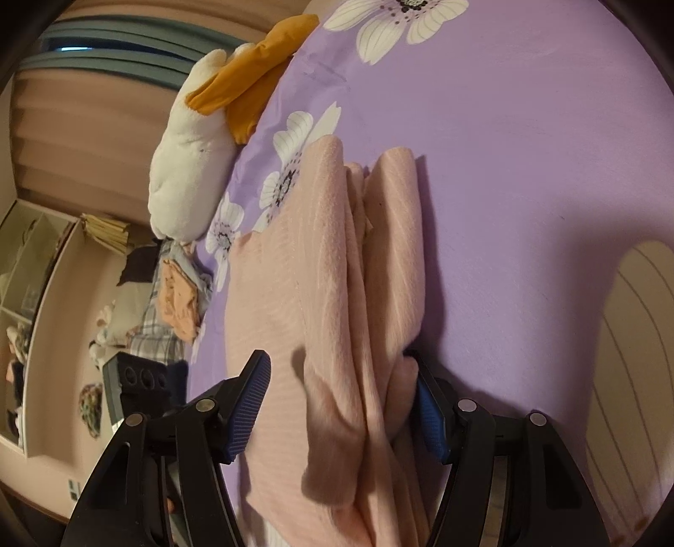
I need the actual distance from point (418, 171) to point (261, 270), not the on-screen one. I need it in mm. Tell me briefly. Measured point to point, point (418, 171) and point (261, 270) are 133 millimetres apart.
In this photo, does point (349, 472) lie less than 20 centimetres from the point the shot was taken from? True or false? True.
